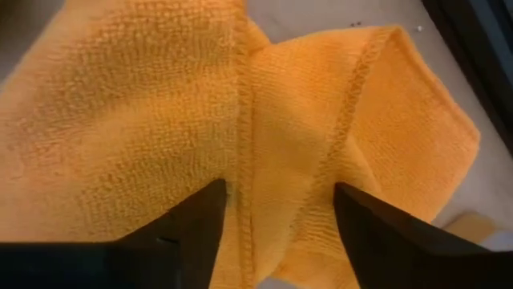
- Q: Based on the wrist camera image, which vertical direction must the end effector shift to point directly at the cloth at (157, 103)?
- Up
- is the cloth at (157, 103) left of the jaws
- Yes
